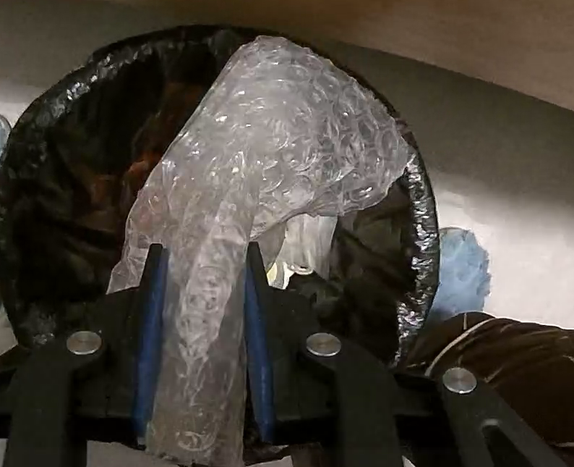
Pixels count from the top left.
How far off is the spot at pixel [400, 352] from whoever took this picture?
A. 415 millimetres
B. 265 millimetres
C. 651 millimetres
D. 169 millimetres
B. 265 millimetres
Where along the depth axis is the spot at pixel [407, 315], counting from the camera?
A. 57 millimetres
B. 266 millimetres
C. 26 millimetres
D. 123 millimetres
B. 266 millimetres
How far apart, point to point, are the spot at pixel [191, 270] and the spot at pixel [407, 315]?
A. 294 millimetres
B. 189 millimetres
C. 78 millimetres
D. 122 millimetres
B. 189 millimetres
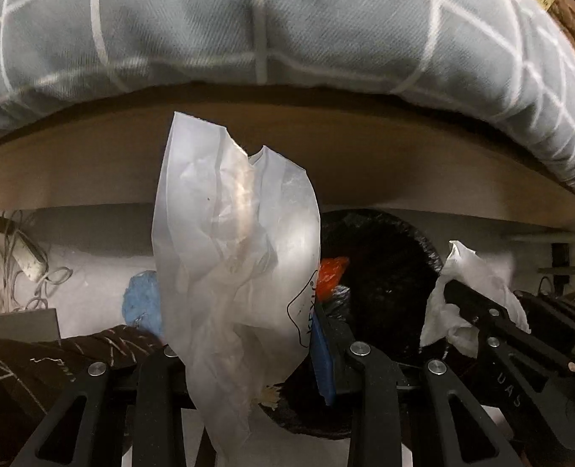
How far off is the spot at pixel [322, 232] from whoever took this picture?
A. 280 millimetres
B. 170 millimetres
A. 280 millimetres
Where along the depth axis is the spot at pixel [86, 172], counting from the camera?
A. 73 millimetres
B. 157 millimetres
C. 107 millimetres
B. 157 millimetres
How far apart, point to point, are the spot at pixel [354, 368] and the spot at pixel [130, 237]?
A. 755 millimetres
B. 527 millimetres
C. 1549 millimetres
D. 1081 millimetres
B. 527 millimetres
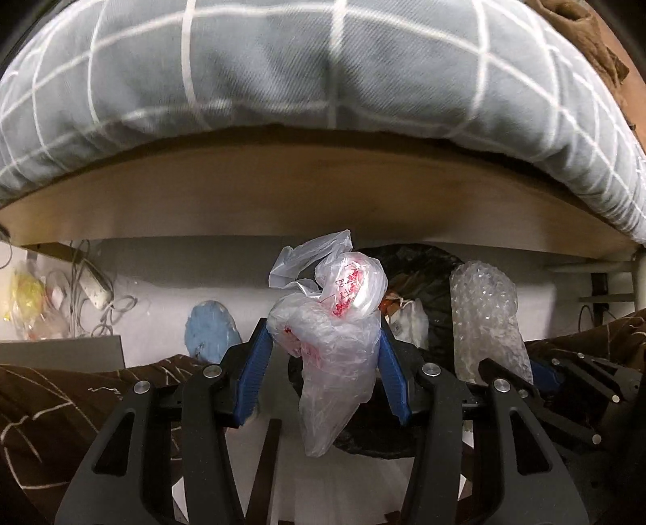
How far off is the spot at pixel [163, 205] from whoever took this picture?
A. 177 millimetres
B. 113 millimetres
A. 177 millimetres
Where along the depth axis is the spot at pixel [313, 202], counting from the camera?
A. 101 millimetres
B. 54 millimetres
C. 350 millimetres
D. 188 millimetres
D. 188 millimetres
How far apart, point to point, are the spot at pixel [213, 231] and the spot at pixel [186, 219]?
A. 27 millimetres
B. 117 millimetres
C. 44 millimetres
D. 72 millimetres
C. 44 millimetres
